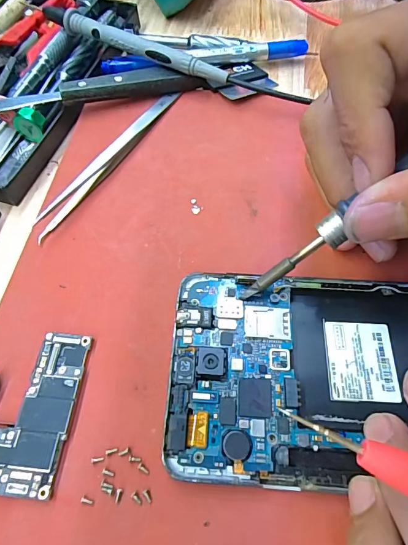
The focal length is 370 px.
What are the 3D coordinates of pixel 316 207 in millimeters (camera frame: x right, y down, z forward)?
(55, -32, 180)

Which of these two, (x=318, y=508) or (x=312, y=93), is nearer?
(x=318, y=508)

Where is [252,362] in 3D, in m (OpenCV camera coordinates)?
(0.018, 0.034, 0.141)

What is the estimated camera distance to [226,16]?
271 mm

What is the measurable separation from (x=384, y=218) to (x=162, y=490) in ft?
0.381

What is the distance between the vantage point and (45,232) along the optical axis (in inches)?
6.81

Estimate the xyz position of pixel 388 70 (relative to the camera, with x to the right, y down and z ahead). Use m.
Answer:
(0.054, -0.058, 0.106)

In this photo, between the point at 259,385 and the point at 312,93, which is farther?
the point at 312,93

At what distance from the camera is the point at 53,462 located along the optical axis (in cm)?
12.9

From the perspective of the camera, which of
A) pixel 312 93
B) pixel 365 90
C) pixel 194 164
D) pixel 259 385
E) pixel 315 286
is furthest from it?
pixel 312 93

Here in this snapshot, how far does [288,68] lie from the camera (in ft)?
0.794

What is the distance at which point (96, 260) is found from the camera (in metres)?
0.169

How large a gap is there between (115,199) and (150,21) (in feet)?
0.568

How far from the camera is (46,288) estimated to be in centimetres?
16.2

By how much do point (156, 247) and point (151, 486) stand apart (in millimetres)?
95

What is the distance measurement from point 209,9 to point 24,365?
28.1 centimetres

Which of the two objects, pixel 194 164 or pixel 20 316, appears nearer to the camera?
pixel 20 316

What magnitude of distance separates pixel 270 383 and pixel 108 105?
178 millimetres

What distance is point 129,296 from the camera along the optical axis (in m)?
0.160

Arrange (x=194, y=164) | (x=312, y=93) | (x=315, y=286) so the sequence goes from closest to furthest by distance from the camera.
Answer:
(x=315, y=286) → (x=194, y=164) → (x=312, y=93)

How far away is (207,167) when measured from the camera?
194 mm

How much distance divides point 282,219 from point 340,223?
0.168ft

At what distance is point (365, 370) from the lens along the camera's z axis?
0.143 meters
